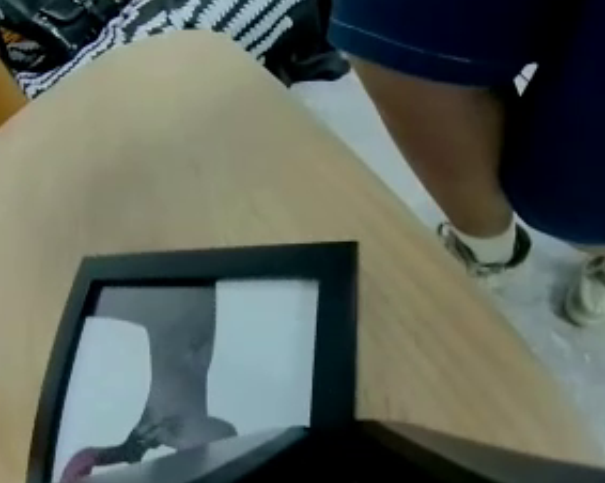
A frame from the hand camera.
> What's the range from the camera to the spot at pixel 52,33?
about 57.6 centimeters
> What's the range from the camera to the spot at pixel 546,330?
about 64.5 centimeters
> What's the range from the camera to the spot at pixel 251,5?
about 72.6 centimeters
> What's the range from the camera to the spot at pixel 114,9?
about 68.7 centimeters
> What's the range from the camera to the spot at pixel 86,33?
about 64.2 centimeters
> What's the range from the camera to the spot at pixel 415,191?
about 76.6 centimeters
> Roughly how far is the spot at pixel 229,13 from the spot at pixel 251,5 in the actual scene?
about 6.8 centimeters
